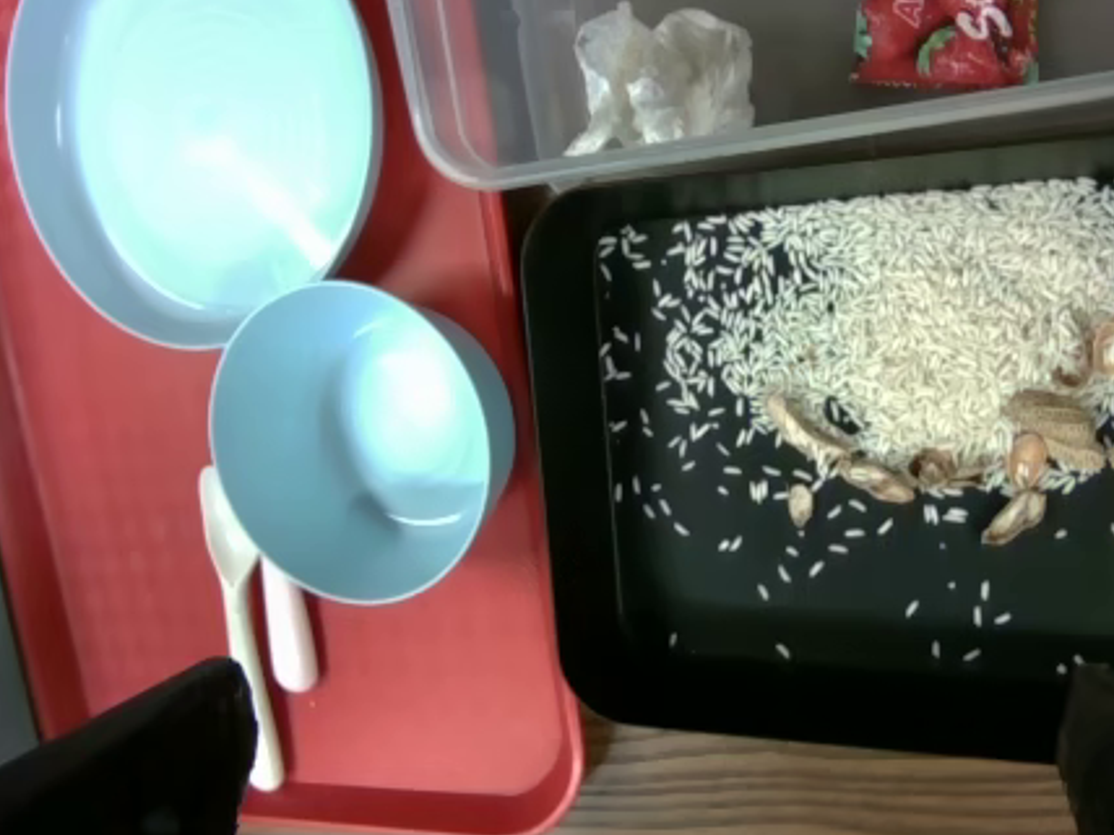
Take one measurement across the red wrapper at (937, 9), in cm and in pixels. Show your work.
Actual span ≈ 5.2 cm
Edge pixels: (860, 9), (1037, 9)
Span in the image = 1037 - 860 = 177 px
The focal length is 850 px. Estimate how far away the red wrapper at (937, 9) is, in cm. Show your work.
Distance = focal length * actual span / span in the image = 850 * 5.2 / 177 = 25.0 cm
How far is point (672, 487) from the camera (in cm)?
31.8
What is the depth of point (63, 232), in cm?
36.7
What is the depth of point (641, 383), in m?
0.315
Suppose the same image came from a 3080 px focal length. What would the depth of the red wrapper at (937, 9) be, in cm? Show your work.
Distance = focal length * actual span / span in the image = 3080 * 5.2 / 177 = 90.5 cm
